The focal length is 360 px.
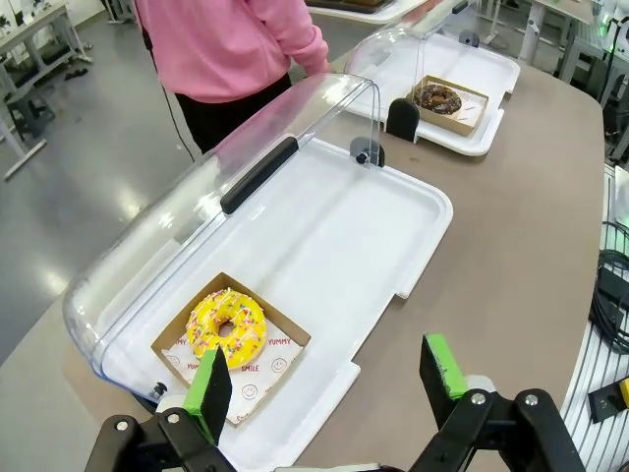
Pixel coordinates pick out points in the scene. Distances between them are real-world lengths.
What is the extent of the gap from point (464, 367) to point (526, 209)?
0.284m

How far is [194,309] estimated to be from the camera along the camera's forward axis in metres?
0.407

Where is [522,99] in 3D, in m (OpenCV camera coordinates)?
(0.479, -0.325, 0.675)

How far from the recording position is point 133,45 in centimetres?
318.6

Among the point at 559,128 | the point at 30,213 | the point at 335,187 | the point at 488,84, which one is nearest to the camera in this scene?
the point at 335,187

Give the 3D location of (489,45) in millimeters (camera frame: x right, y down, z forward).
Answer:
(1604, -1781, 2622)

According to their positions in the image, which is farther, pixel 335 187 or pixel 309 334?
pixel 335 187

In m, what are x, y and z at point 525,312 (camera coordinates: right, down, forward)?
(0.279, 0.094, 0.406)

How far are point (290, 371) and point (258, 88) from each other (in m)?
0.619

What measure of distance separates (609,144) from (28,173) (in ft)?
13.682

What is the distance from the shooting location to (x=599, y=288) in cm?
54.5

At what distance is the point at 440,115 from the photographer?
23.13 inches

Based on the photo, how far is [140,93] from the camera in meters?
2.484

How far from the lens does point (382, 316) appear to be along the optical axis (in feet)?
1.381

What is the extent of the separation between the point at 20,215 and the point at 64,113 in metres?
1.214

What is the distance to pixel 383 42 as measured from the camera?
1.608 feet

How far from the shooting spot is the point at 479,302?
1.384ft

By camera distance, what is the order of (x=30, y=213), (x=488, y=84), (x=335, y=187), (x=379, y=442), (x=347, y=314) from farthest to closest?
(x=30, y=213) → (x=488, y=84) → (x=335, y=187) → (x=347, y=314) → (x=379, y=442)

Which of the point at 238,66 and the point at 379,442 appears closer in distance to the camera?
the point at 379,442

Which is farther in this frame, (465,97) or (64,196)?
(64,196)

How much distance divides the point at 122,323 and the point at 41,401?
58.98 inches

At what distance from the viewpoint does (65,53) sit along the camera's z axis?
2961mm

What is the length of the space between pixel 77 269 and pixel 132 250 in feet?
5.551
